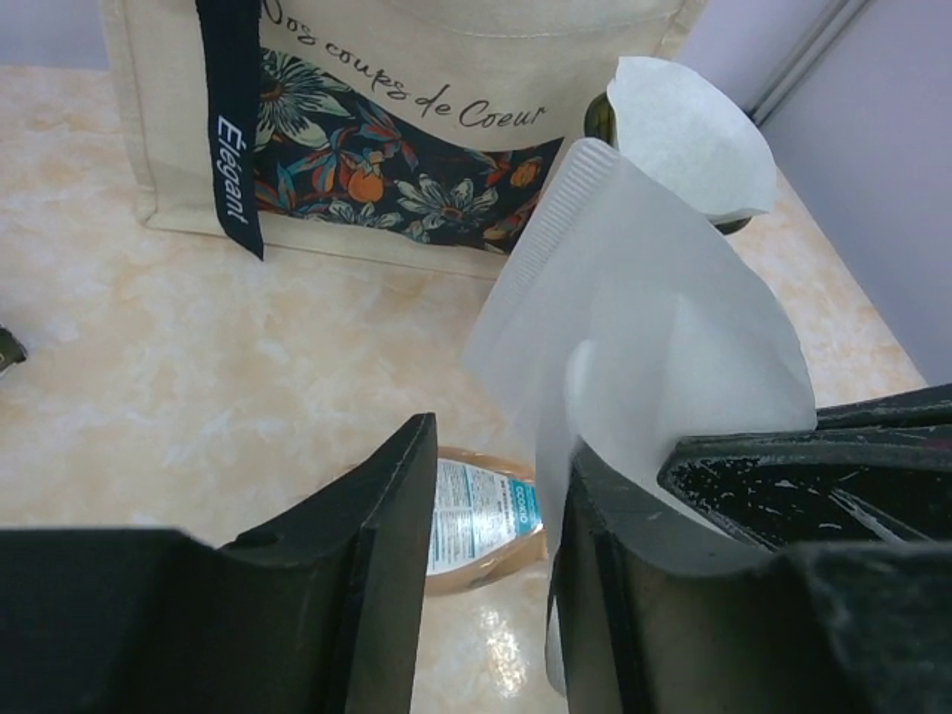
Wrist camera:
Lateral shift needed to align the end effector with the white filter?
Best guess: 0.098m to the right.
Along the gripper's pointing direction, how far is the fingertip plane from the white filter?
0.191m in the pointing direction.
